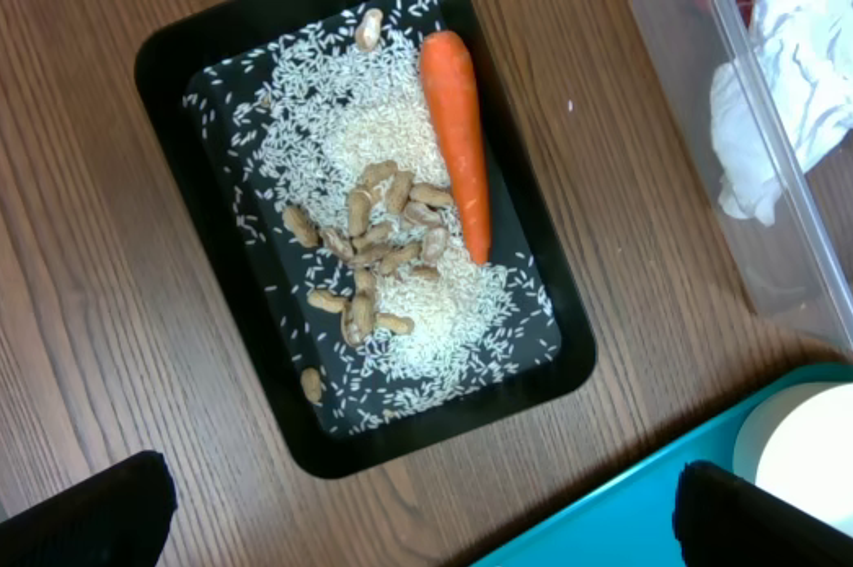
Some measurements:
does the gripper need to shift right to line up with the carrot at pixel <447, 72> Yep.
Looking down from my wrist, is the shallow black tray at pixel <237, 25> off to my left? Yep.
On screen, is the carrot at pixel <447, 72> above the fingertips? Yep.
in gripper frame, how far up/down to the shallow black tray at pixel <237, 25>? The gripper's vertical error to the shallow black tray at pixel <237, 25>, expressed in its own frame, is 7.8 cm up.
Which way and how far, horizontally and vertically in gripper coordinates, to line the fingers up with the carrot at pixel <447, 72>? To line the gripper up with the carrot at pixel <447, 72> in its own frame, it should move 1.2 cm right and 5.4 cm up.
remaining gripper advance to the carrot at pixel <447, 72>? To be level with the carrot at pixel <447, 72>, the gripper must still advance 25.0 cm.
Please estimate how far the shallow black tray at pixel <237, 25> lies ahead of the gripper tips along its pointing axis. Projected onto the approach axis, the distance from the fingertips to the shallow black tray at pixel <237, 25> comes to 28.1 cm.
